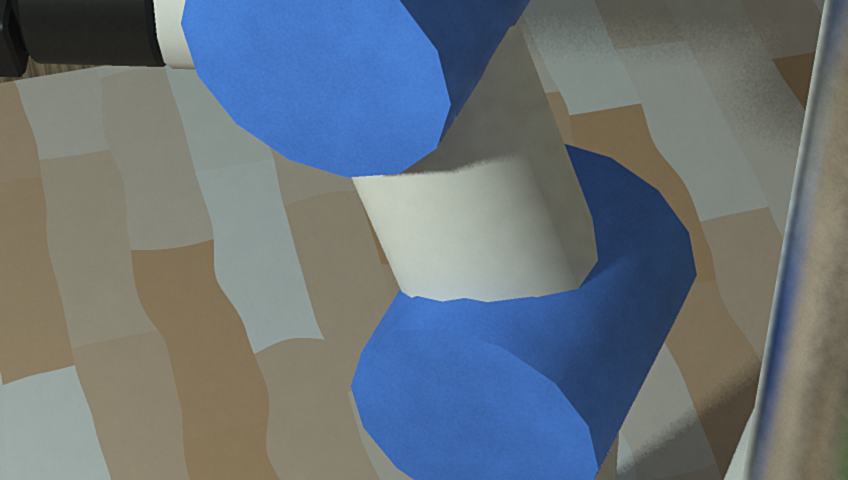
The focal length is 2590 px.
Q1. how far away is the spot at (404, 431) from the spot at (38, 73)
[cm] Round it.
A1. Approx. 162 centimetres.

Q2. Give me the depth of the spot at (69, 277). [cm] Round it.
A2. Approx. 101 centimetres.

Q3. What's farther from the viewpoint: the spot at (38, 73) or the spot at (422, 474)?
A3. The spot at (38, 73).

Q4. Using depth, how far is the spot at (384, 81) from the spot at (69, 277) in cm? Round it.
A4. Approx. 37 centimetres.

